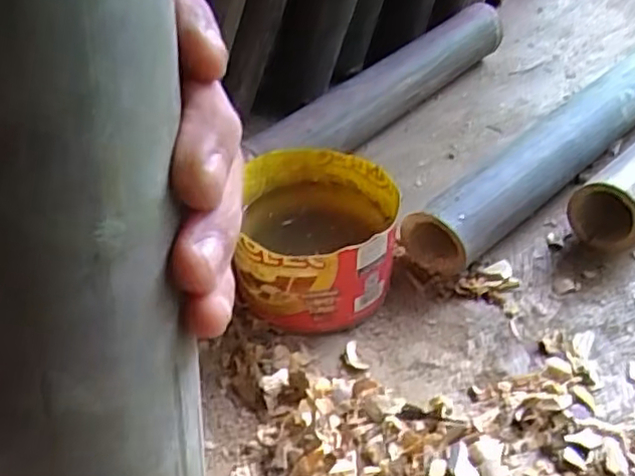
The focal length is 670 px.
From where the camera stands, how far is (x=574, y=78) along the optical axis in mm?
829

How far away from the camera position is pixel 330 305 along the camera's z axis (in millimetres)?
565

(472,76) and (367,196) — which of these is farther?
(472,76)

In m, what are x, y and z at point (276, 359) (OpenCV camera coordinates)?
(-0.034, 0.102, 0.564)

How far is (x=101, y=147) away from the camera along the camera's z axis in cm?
14.2

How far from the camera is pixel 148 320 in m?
0.157

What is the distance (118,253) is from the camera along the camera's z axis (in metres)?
0.148

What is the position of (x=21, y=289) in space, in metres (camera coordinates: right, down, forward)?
(-0.063, 0.011, 0.144)

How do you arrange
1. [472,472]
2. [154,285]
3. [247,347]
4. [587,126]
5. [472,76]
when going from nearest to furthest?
[154,285] → [472,472] → [247,347] → [587,126] → [472,76]

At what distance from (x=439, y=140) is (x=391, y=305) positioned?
236 millimetres

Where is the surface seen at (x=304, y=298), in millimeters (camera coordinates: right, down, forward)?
(-10, 51, 559)

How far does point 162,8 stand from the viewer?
0.150 metres

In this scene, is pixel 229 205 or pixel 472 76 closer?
pixel 229 205

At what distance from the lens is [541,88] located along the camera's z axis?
809mm

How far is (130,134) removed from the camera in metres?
0.147

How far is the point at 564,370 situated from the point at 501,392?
54 millimetres

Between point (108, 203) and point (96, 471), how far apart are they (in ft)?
0.207

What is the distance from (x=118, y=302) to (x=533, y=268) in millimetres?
536

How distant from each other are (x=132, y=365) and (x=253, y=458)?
37.9 cm

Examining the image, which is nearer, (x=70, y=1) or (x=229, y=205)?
(x=70, y=1)

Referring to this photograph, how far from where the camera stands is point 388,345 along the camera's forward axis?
1.897 ft

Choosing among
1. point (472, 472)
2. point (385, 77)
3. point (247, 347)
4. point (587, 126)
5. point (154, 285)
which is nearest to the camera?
point (154, 285)

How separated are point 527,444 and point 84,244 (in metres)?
0.443
